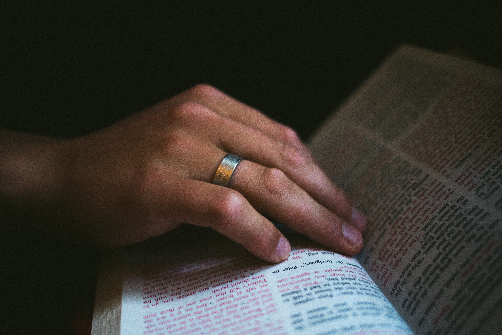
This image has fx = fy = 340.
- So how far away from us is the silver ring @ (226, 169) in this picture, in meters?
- 0.186 m
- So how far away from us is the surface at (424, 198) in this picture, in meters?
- 0.187 m
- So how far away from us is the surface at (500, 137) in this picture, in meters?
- 0.182 m
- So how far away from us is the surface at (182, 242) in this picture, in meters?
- 0.200 m
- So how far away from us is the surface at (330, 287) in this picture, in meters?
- 0.160 m
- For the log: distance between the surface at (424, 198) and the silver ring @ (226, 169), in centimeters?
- 11.1 cm
